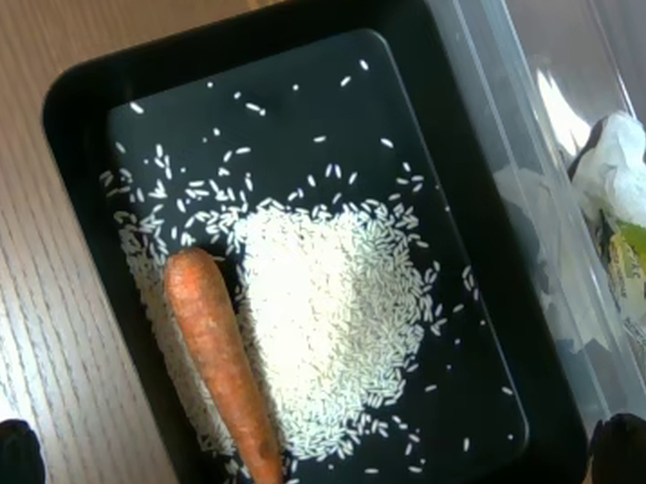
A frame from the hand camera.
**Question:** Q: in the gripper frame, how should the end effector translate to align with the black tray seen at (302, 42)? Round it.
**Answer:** The in-plane displacement between the gripper axis and the black tray seen at (302, 42) amounts to 1 cm to the left and 3 cm up.

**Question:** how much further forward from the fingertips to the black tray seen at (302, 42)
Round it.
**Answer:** Only counting the approach direction, the black tray seen at (302, 42) is forward of the fingertip plane by 25 cm.

